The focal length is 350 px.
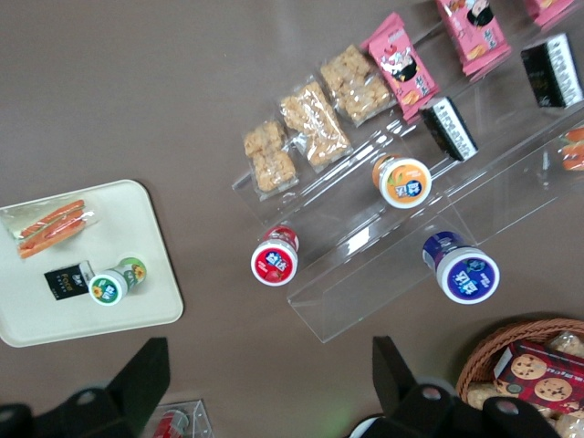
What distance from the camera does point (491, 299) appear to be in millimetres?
584

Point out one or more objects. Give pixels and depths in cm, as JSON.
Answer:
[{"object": "tray", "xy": [128, 219], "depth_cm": 60.0}]

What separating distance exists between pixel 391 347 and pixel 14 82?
0.704 m

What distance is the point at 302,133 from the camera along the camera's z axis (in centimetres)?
51.1

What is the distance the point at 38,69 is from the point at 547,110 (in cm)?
72.5

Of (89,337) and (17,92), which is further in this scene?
(89,337)

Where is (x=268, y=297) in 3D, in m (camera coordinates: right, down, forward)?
(-0.048, 0.138, 0.618)

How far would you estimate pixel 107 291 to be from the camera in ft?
1.787

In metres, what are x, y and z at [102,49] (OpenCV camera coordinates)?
(-0.298, -0.262, 0.536)

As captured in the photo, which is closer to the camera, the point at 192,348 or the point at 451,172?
the point at 451,172

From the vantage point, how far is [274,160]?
0.505m

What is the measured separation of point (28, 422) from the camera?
0.093 meters

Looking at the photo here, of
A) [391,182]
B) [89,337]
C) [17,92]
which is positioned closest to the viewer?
[391,182]

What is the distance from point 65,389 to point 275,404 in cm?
42.8

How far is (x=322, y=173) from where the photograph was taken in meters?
0.553

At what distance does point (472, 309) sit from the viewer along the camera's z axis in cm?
59.1

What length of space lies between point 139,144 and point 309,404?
56.1 cm

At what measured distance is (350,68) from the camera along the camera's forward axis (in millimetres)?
487
